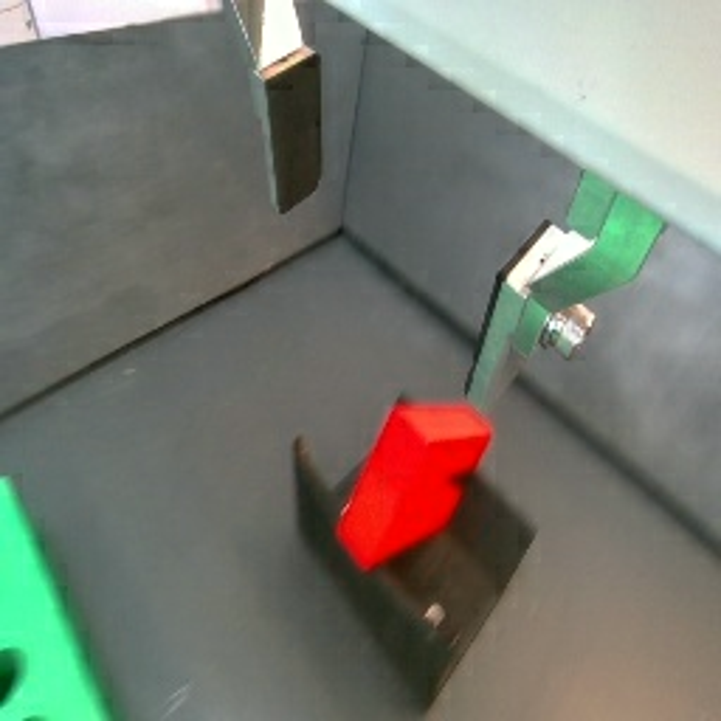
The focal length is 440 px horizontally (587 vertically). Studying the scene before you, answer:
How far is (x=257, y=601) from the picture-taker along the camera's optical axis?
283 mm

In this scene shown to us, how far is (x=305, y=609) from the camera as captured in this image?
0.925 feet

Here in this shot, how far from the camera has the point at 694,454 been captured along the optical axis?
33.4 cm

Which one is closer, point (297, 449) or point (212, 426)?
point (297, 449)

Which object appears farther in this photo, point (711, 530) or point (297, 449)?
point (711, 530)

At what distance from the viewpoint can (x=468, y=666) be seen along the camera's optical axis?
0.880 feet

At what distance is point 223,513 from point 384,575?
0.447 ft

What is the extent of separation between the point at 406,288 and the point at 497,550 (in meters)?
0.245

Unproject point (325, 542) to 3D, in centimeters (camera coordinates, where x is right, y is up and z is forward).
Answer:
(-1.7, -8.4, 27.7)

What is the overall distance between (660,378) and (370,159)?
0.341 m

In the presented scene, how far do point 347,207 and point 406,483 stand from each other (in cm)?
36.1

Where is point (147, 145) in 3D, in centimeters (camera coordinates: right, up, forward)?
(-19.3, 15.4, 41.3)

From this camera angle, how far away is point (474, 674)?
0.872 feet

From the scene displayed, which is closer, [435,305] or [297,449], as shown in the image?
[297,449]

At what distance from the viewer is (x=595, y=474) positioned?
356 millimetres

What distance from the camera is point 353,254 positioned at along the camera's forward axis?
1.684ft

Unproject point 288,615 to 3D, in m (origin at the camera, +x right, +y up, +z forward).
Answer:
(-0.040, -0.120, 0.280)

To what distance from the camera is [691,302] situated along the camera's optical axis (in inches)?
13.75

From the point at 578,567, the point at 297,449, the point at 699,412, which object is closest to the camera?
the point at 297,449

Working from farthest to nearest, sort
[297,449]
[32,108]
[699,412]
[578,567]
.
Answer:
[32,108] > [699,412] > [578,567] > [297,449]

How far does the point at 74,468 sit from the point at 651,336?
1.518 feet

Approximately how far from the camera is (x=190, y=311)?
0.429 meters

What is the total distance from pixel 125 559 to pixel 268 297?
0.767 ft
